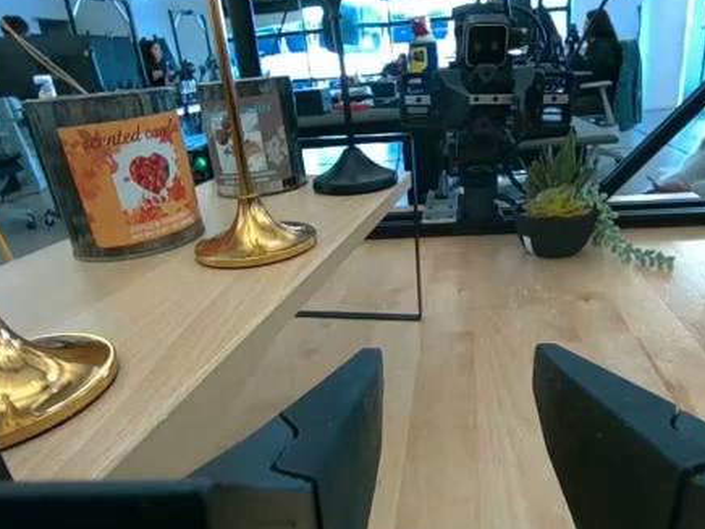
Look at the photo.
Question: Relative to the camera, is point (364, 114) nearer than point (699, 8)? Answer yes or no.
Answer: Yes.

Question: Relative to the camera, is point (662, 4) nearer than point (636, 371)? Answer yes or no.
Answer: No.

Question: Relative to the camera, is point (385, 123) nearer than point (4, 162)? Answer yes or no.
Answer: Yes.

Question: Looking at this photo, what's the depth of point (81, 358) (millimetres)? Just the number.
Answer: 186

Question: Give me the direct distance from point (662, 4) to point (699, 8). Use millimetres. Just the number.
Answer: 283

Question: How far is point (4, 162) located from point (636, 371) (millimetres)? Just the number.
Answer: 5902

